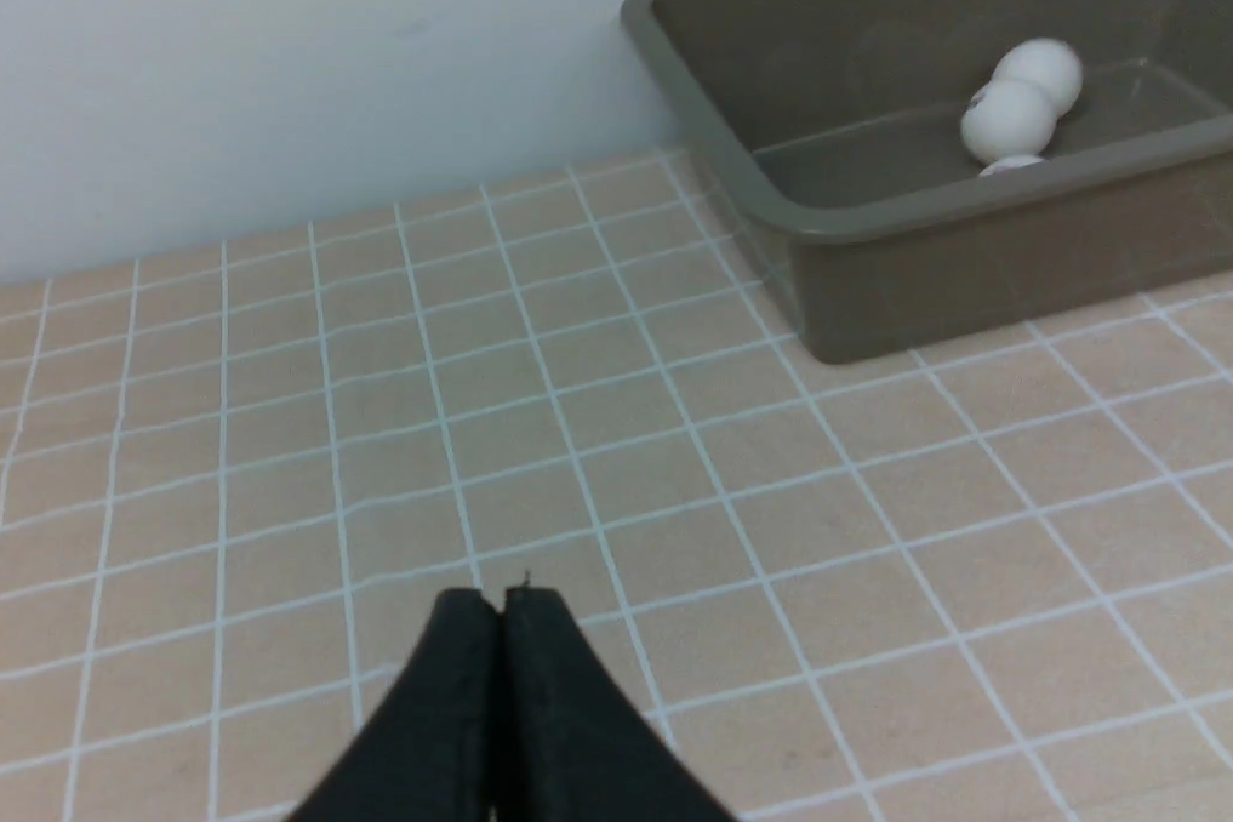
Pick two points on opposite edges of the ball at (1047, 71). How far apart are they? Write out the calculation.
Real size ≈ 3.6 cm
Edge pixels: (1011, 51), (1080, 89)
Apparent size = √((1080 − 1011)² + (89 − 51)²) = 79 px
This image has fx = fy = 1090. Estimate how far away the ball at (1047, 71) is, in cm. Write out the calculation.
Distance = focal length × real size ÷ apparent size = 1090 × 3.6 ÷ 79 = 49.7 cm
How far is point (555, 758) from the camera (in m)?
0.082
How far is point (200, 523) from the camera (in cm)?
44.1
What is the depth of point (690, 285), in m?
0.503
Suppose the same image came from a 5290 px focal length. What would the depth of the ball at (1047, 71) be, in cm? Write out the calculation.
Distance = focal length × real size ÷ apparent size = 5290 × 3.6 ÷ 79 = 241.1 cm
